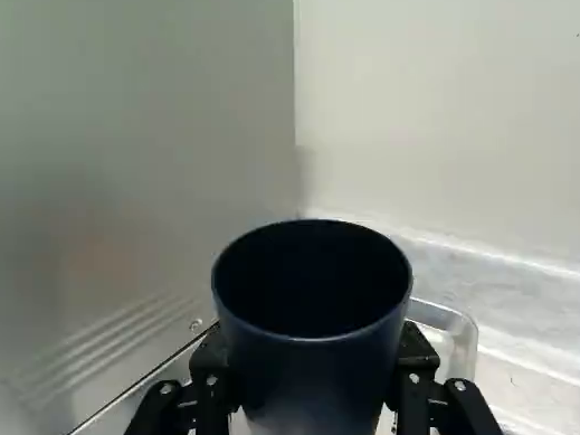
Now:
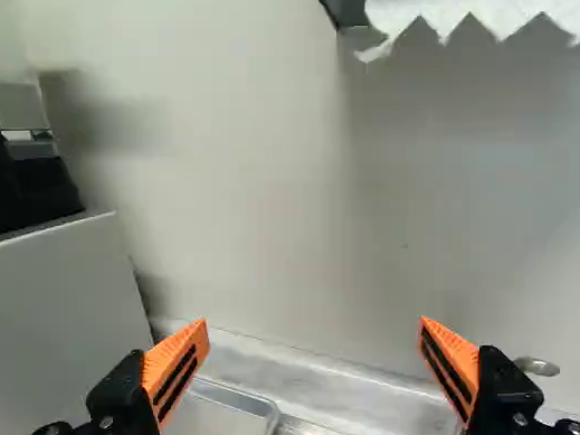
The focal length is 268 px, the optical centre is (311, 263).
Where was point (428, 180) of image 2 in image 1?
out of view
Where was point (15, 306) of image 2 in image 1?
[183, 61]
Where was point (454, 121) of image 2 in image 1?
out of view
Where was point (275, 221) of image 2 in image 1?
[538, 6]
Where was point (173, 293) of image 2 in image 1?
[320, 168]
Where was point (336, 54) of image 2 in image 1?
out of view
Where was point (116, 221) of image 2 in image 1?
[292, 15]
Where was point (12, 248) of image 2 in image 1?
out of view
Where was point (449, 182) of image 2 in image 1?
out of view
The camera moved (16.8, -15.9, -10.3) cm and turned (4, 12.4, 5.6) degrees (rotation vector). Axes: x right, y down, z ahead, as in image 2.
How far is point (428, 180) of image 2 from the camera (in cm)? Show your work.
Match in image 1: out of view, so can't triangulate
Depth by eye ≈ 29.0 cm
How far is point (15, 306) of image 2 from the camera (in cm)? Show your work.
Match in image 1: (183, 61)
Lens distortion: too large to triangulate
Depth by eye ≈ 26.7 cm
